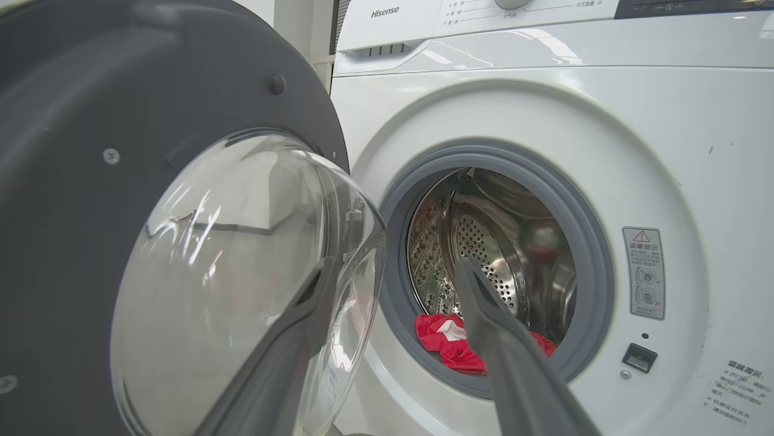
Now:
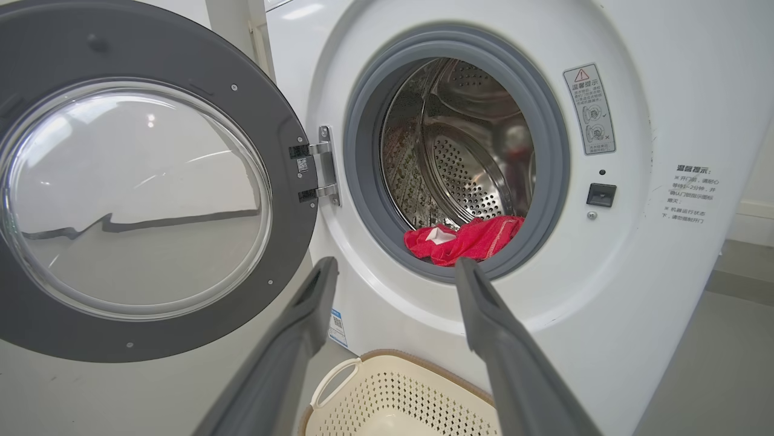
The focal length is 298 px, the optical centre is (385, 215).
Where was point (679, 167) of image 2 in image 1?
[731, 363]
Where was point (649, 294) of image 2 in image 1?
out of view
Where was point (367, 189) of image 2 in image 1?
[389, 265]
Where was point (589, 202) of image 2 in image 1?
[625, 361]
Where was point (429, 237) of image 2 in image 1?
[441, 329]
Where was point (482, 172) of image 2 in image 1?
[501, 259]
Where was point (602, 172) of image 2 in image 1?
[645, 335]
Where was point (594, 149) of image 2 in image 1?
[641, 310]
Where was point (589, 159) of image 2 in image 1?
[633, 318]
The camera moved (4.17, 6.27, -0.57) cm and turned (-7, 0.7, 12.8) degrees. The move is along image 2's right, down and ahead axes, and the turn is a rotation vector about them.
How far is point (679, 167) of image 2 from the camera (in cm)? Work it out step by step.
Same point in image 1: (731, 363)
Lens distortion: too large to triangulate
Depth ≈ 22.3 cm
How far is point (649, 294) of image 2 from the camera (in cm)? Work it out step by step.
Same point in image 1: out of view, so can't triangulate
Depth ≈ 26.4 cm
